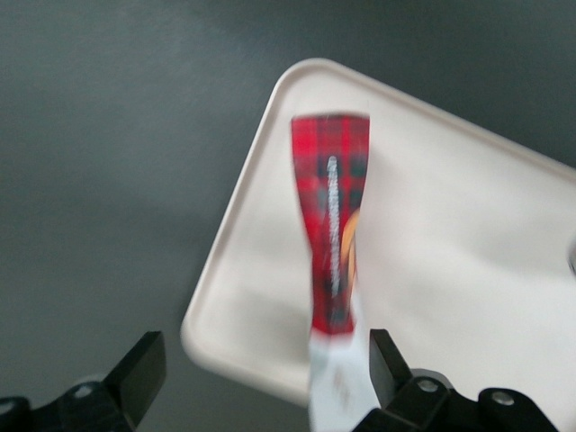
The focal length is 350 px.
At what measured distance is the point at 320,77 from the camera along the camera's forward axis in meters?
0.267

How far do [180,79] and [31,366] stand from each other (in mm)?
292

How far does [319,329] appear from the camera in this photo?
0.199 meters

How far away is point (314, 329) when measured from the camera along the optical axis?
0.661 ft

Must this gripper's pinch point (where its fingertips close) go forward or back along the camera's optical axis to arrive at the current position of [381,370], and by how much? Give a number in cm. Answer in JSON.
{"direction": "back", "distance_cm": 3.8}

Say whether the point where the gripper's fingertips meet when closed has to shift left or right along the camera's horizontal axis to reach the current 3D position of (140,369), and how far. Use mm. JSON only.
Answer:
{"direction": "left", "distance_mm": 41}

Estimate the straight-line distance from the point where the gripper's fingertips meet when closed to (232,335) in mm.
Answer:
160

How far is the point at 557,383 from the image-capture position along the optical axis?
1.032 ft

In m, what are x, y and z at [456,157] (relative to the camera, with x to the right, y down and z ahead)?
(0.132, -0.050, 0.276)

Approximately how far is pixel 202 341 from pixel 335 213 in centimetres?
20.0

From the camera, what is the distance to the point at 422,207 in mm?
284

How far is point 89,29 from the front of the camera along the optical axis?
0.264 metres

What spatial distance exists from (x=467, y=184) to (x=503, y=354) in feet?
0.521

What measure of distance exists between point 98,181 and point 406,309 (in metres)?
0.282

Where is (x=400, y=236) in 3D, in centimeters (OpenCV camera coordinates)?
(9.2, 1.3, 28.9)

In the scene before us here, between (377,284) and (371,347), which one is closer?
(371,347)

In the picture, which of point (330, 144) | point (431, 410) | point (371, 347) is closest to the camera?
point (431, 410)

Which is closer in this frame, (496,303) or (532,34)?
(532,34)

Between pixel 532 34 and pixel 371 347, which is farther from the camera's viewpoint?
pixel 532 34

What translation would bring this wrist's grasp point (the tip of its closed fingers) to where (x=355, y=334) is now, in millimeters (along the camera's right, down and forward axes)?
(49, 12, 34)

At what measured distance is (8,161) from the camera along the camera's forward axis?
284 mm

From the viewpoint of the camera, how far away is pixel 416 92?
26.9 centimetres

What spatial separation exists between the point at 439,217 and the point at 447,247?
0.088 ft

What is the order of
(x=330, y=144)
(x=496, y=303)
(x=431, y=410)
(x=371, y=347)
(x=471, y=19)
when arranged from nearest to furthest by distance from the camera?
1. (x=431, y=410)
2. (x=371, y=347)
3. (x=330, y=144)
4. (x=471, y=19)
5. (x=496, y=303)

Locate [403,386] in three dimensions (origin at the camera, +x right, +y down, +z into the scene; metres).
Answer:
(0.034, 0.050, 0.105)

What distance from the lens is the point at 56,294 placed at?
12.06 inches
